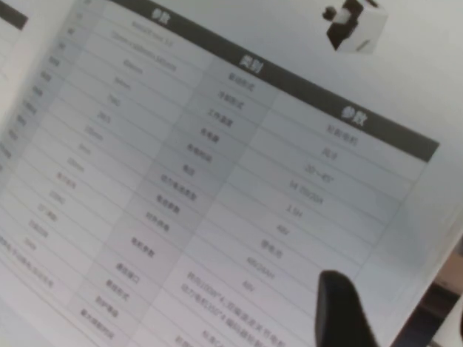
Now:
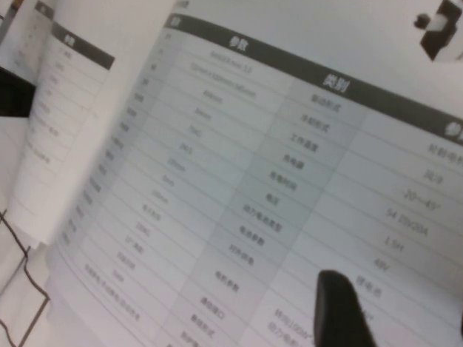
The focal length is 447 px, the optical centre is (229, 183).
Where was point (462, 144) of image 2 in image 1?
[355, 126]
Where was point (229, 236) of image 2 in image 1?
[146, 204]
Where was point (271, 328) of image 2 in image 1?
[183, 289]
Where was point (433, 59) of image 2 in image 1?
[336, 49]
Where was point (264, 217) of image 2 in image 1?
[180, 186]
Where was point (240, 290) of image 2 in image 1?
[155, 255]
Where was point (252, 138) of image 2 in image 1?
[171, 111]
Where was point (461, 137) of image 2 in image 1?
[354, 119]
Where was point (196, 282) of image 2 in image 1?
[112, 248]
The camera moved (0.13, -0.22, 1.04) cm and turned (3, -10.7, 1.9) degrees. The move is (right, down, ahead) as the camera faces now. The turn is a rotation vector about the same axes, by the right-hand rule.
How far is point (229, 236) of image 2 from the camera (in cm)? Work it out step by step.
Match in image 1: (146, 204)
Lens distortion: small
With the camera's turn undone = (146, 204) rotated by (-3, 10.7, -1.9) degrees = (231, 228)
Parallax in y = 228 - 236 = -8 px, too small to triangulate
Estimated depth: about 18.9 cm
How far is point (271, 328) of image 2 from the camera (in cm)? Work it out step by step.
Match in image 1: (183, 289)
Lens distortion: small
With the camera's turn undone = (183, 289) rotated by (-3, 10.7, -1.9) degrees = (271, 314)
Parallax in y = 314 - 328 = -14 px
Pixels from centre = 314 - 183 = 131 px
Depth = (focal length * move down - pixels from centre * move ahead) / parallax = (447 * (-0.22) - 131 * 1.04) / (-14) = (-98.34 - 136.24) / (-14) = -234.58 / (-14) = 16.8 cm
